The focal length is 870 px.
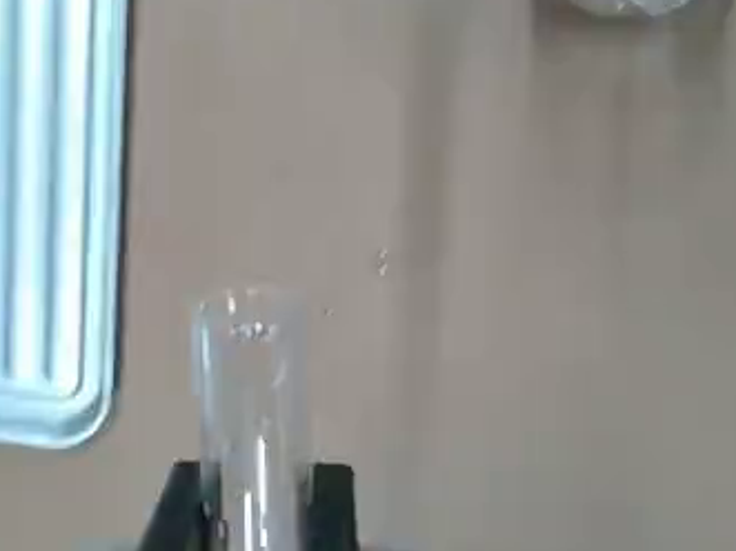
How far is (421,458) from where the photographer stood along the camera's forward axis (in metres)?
0.391

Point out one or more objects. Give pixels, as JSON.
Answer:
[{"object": "clear test tube", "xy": [252, 432]}]

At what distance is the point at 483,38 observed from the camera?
0.357 m

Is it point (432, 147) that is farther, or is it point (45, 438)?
point (45, 438)

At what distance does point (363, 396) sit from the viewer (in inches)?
15.25

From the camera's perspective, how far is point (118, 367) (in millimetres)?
391

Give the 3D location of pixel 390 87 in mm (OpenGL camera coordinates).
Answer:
(9, 79, -362)

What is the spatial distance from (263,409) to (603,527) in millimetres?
296

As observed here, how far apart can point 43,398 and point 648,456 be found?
270 mm

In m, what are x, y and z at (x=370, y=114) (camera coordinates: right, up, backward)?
(0.001, 0.069, -0.365)

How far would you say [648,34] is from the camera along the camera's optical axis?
354 millimetres

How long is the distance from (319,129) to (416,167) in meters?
0.045

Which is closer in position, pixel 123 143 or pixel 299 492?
pixel 299 492

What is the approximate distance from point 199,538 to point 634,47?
29.2 centimetres

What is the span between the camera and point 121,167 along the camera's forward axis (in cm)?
37.2

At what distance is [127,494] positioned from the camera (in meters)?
0.401

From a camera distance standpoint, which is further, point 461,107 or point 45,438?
point 45,438

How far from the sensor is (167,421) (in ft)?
1.293
